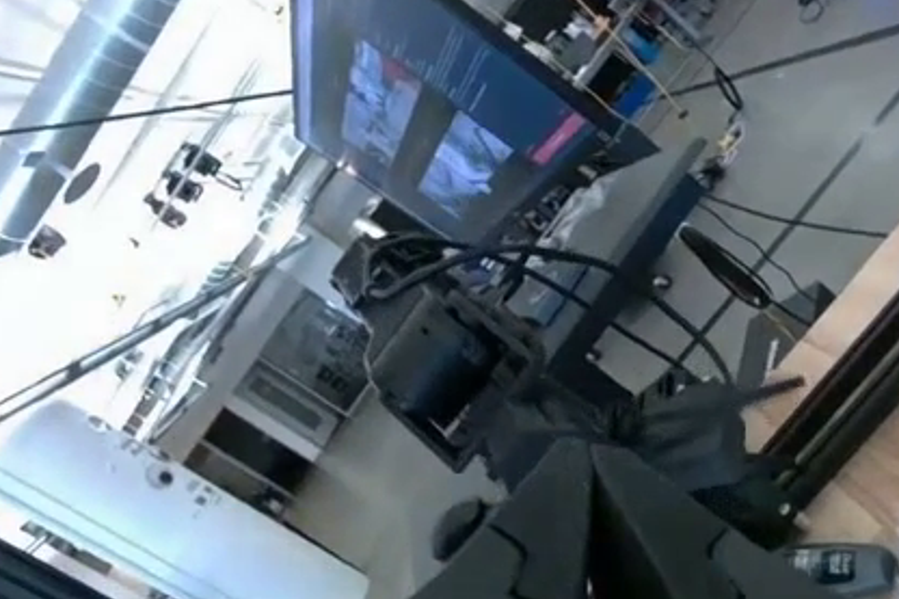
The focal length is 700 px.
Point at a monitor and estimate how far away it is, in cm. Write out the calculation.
Location: (446, 117)
Opposite edges: (293, 3), (543, 192)
Size in the image = √((543 − 293)² + (192 − 3)²) = 313 px
True size ≈ 41.3 cm
Depth = focal length × true size ÷ size in the image = 700 × 41.3 ÷ 313 = 92.4 cm
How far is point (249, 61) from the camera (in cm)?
396.4
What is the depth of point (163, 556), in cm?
367.2
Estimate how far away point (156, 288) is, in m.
4.148
